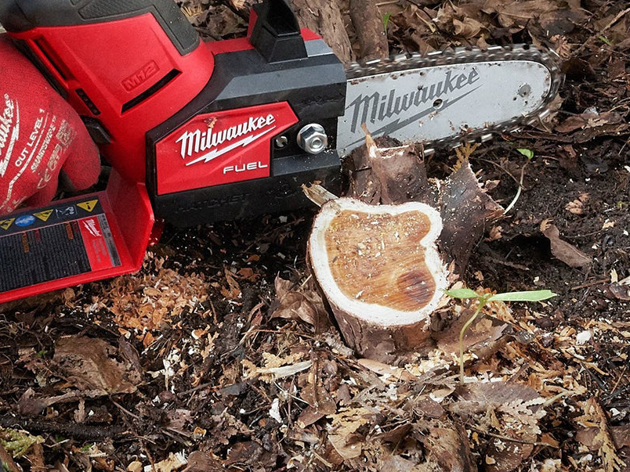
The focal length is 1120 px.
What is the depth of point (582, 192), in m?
0.576
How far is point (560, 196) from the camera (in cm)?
57.5
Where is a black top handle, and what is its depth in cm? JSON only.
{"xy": [273, 3], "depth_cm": 52.3}
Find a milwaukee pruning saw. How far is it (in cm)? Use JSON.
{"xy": [142, 128], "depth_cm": 53.5}
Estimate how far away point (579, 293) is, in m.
0.513
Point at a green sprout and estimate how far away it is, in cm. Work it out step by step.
Position in the image: (490, 299)
Opposite edges: (461, 327), (550, 290)
Size in the image = sqrt((550 - 461)^2 + (327 - 290)^2) = 96 px
Actual size ≈ 3.9 cm
Distance from the camera = focal length * actual size / size in the image = 1120 * 3.9 / 96 = 45.5 cm
